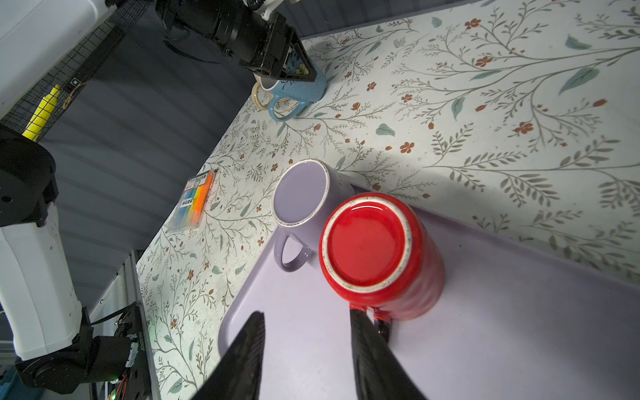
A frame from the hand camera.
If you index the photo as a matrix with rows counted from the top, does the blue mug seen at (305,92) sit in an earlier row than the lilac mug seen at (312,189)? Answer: yes
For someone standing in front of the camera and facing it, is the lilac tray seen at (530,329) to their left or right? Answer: left
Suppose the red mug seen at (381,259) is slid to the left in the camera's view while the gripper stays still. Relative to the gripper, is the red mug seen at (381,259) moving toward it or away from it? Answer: toward it
